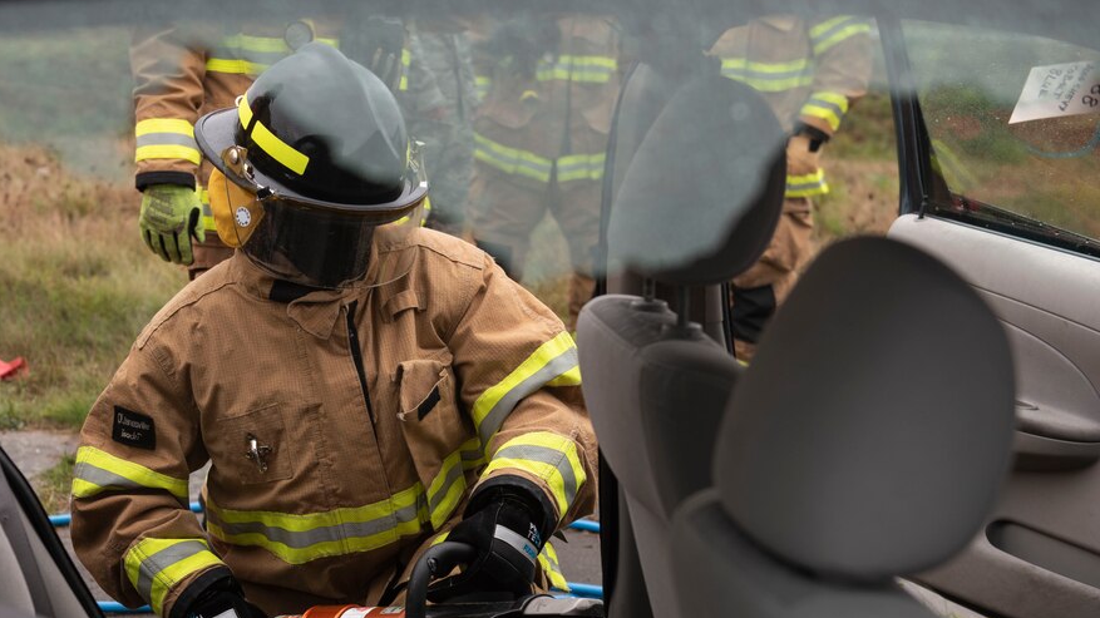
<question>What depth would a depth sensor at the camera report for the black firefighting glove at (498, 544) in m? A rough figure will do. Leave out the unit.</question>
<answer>3.2</answer>
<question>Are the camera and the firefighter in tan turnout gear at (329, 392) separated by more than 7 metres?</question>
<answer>no</answer>
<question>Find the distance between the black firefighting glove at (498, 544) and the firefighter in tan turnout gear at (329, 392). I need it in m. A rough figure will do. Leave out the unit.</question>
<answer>0.4</answer>
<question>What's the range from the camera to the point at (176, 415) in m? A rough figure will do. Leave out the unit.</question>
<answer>3.5</answer>
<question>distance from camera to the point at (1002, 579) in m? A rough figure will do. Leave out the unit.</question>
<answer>3.5</answer>
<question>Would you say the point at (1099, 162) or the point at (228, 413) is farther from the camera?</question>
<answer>point at (228, 413)</answer>
